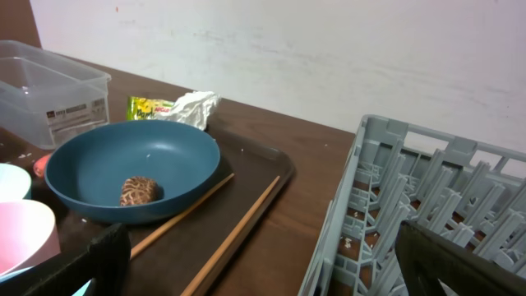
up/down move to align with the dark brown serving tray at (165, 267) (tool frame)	down: 14.5 cm
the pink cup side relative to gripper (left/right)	left
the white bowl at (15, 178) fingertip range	32.5 cm
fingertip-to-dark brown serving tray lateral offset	left: 9.4 cm
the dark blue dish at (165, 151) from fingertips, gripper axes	left: 15.2 cm, down: 11.1 cm, forward: 30.8 cm
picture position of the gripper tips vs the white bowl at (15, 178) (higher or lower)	lower
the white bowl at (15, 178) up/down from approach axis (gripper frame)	down: 7.8 cm
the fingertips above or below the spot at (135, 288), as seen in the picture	above
